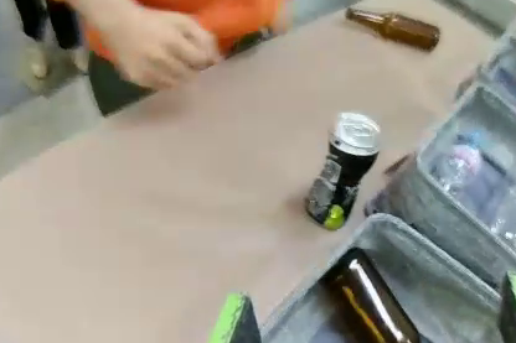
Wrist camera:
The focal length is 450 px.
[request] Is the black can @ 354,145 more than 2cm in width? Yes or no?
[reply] yes
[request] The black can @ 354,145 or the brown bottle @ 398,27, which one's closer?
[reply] black can
